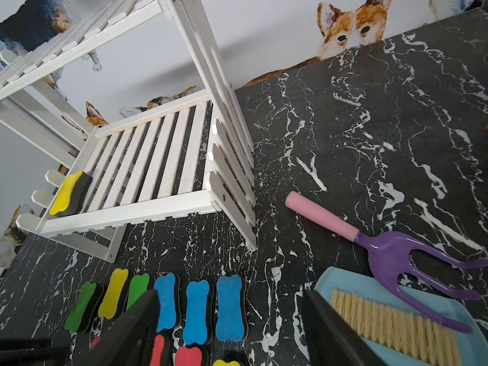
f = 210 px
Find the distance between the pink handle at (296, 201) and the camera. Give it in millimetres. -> Roughly 312mm from the viewpoint.
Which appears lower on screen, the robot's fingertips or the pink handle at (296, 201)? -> In the picture, the robot's fingertips appear lower than the pink handle at (296, 201).
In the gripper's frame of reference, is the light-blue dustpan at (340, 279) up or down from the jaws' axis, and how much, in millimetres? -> Shift 128mm down.
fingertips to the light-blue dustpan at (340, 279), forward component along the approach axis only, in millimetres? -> 120mm from the fingertips.
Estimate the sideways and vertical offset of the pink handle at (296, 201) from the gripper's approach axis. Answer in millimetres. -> You'd move 92mm right and 76mm down.
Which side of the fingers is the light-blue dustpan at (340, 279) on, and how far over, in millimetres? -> My estimate is 130mm right.
